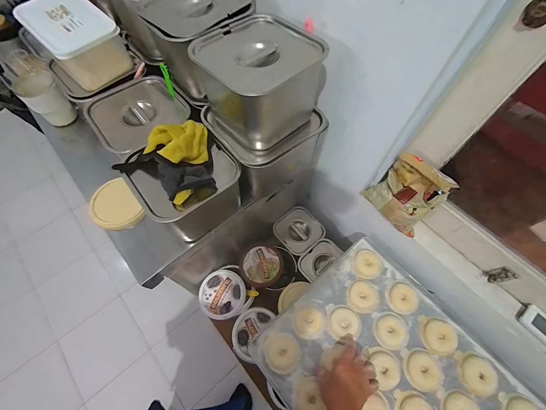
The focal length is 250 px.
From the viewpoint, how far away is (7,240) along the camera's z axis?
1319 mm

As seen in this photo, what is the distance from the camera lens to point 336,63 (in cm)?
45.9

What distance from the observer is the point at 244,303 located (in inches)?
26.95

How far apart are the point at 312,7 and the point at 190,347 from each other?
4.201ft

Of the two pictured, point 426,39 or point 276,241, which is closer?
point 426,39

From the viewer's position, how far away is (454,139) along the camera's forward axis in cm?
43.5

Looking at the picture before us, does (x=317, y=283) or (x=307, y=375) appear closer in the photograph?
(x=307, y=375)

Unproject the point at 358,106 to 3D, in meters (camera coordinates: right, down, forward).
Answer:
(0.163, -0.188, 0.485)

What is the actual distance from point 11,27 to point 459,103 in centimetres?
103.4

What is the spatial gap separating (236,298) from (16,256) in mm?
1357

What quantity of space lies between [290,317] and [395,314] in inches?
9.56

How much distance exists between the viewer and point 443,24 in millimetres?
314

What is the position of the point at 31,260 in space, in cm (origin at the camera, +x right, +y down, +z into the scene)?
(-122.1, 28.3, 128.6)

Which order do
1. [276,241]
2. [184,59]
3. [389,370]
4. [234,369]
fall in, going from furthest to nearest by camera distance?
[234,369] → [276,241] → [389,370] → [184,59]

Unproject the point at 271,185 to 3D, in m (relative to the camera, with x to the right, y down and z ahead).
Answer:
(-0.003, -0.042, 0.562)

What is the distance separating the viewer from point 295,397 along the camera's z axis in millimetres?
520

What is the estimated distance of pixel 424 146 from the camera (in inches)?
18.78

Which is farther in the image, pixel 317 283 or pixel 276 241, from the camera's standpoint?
pixel 276 241

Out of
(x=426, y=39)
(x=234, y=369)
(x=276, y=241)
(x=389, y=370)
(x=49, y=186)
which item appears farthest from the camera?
(x=49, y=186)

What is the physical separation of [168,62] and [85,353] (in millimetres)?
1260

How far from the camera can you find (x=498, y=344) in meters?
0.529

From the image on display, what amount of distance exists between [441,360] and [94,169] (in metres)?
1.018

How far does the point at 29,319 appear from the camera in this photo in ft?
3.806
